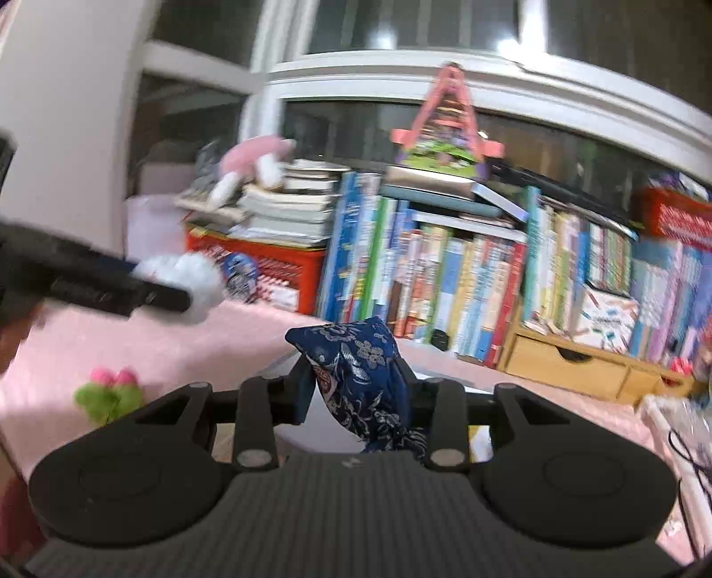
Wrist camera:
Can you tell how far pixel (221, 107) is from the camera, in cm?
Answer:
about 74.7 centimeters
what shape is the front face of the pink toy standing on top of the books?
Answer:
triangle
what is distance of the pink tablecloth located at (200, 337) to the camera
I need it in cm.
Answer:
about 49.7 centimeters
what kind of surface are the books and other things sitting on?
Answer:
a table with a pink cover
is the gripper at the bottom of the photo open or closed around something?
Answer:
closed on a patterned cloth item
Depth estimate for pixel (378, 111), please. I need it in cm.
Answer:
about 79.0 centimeters
